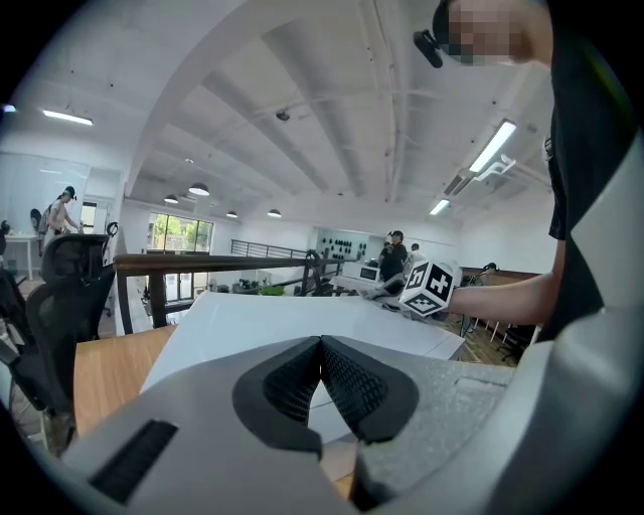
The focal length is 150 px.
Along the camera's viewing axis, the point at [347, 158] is 3.54 metres out.
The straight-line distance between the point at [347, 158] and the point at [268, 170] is 2.77 metres.
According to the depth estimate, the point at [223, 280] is 7.02 metres from the camera.
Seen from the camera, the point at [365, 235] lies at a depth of 5.79 metres.
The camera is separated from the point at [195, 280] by 6.15 metres.
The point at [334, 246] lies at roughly 6.20 metres from the camera.
